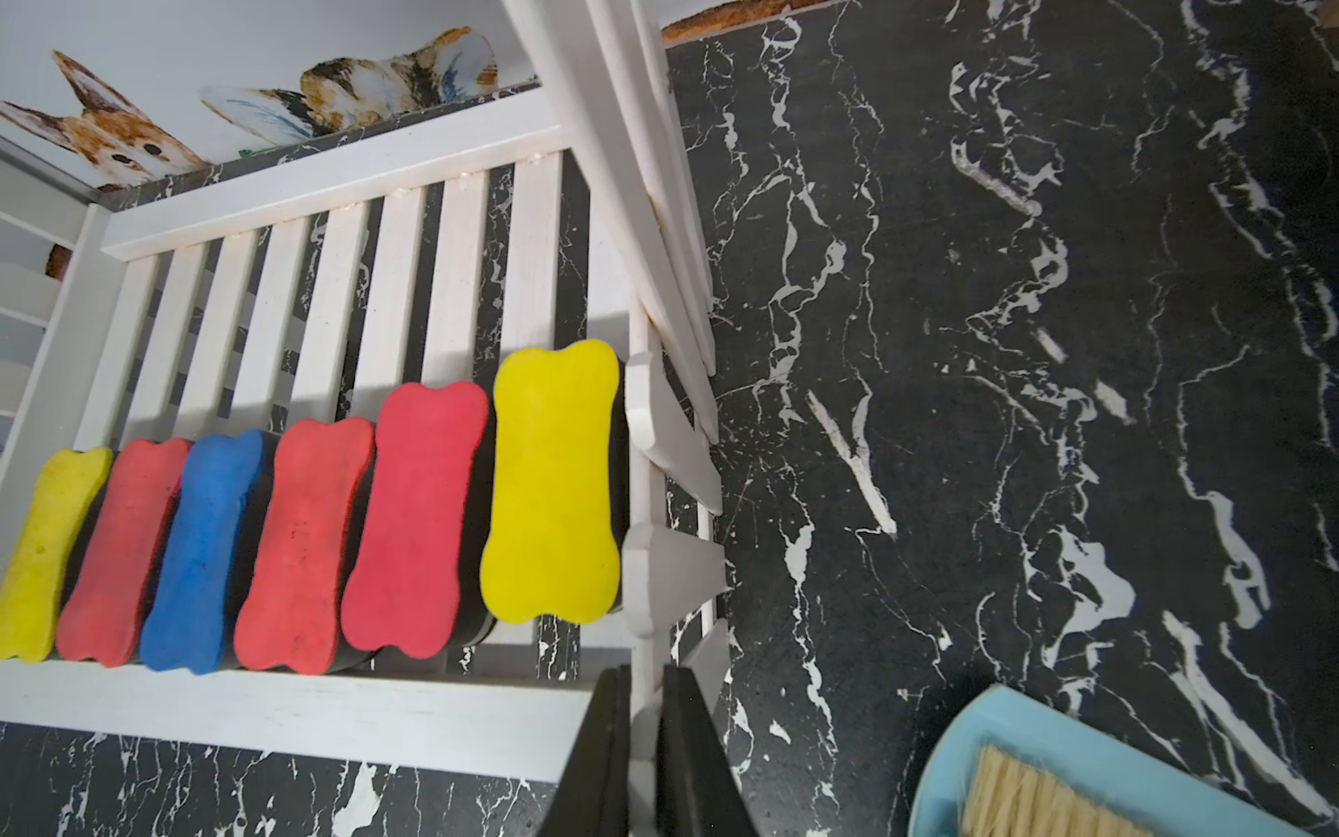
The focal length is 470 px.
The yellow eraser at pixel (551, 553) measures 0.033 m across.
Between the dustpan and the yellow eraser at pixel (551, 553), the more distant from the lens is the dustpan.
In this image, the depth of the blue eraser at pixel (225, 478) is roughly 0.157 m.
